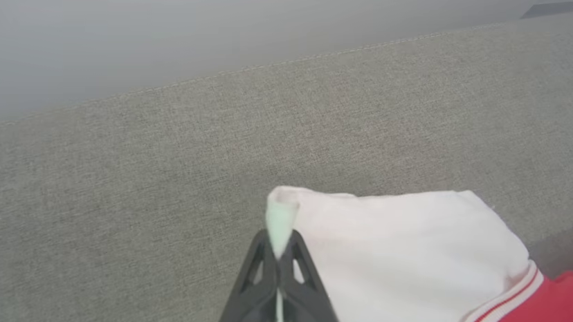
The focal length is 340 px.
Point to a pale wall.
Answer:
(117,12)

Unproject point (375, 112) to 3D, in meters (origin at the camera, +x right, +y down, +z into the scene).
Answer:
(0.070, -0.039, 0.274)

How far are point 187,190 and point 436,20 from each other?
1.383ft

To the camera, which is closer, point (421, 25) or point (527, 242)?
point (527, 242)

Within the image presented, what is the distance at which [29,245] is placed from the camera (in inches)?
7.76

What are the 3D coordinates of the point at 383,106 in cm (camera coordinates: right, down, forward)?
(7.7, -4.5, 27.8)

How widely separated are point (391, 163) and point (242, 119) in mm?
115

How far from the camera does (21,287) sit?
0.187 meters

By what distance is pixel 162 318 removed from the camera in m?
0.189

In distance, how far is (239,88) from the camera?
266 millimetres

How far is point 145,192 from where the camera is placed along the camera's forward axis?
8.66 inches

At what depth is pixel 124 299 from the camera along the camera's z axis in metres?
0.191

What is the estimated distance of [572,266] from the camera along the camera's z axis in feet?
0.785

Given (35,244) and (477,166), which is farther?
(477,166)

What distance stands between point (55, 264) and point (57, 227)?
0.023 meters

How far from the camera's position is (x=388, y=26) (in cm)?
45.9

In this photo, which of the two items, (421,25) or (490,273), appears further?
(421,25)

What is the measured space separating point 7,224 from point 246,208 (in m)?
0.147
